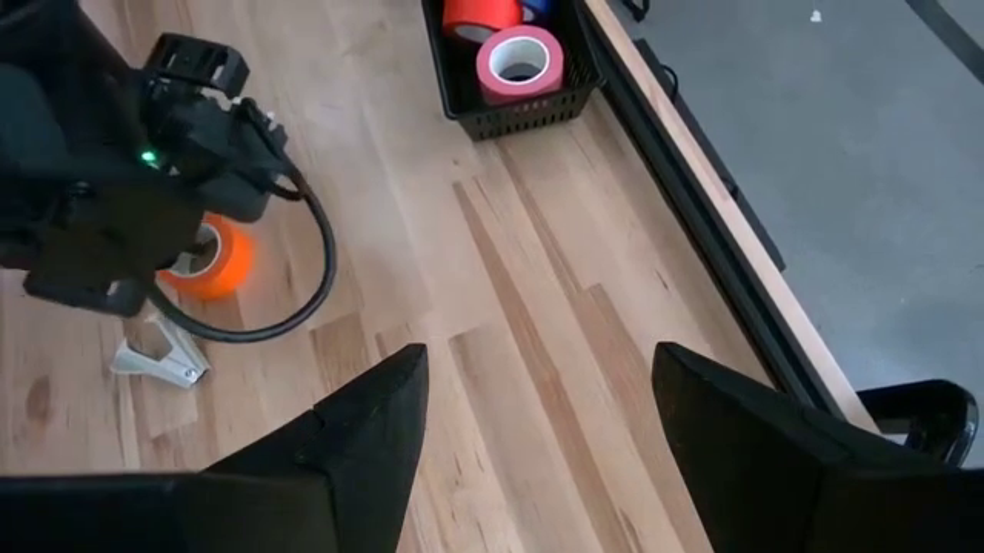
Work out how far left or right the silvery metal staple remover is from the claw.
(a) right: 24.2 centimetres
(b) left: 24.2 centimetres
(b) left: 24.2 centimetres
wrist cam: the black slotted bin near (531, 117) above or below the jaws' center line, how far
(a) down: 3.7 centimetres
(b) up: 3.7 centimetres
(b) up: 3.7 centimetres
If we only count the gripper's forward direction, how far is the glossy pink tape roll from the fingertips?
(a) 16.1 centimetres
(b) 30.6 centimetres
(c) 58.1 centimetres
(b) 30.6 centimetres
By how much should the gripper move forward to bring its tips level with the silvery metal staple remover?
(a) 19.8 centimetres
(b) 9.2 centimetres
(a) 19.8 centimetres
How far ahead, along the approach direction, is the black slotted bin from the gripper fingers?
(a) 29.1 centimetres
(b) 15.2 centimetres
(a) 29.1 centimetres
